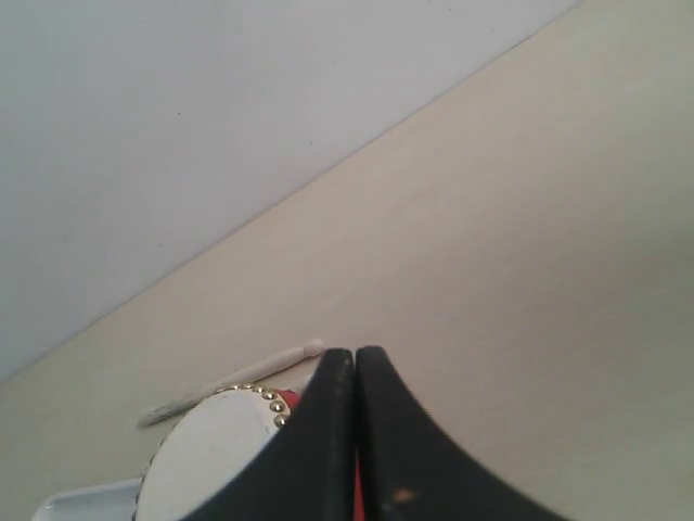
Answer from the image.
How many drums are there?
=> There is one drum.
Please compute the straight-line distance between the surface at (144, 416) and the drum at (211, 445). Use millimeters. Answer in a sentence.
=> Between the surface at (144, 416) and the drum at (211, 445), the distance is 279 millimetres.
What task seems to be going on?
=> The gripper seems to be reaching toward the items on the surface, perhaps to pick one up, but the exact task isn't clear.
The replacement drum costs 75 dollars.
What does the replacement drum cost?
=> 75 dollars
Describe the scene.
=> A dark gripper points over a light tan surface with a pale wall or panel behind it. Near the gripper is a red drum with a white top and shiny round studs around its rim. A slim stick-like object lies behind the drum, and part of a white tray-like object shows at the lower left.
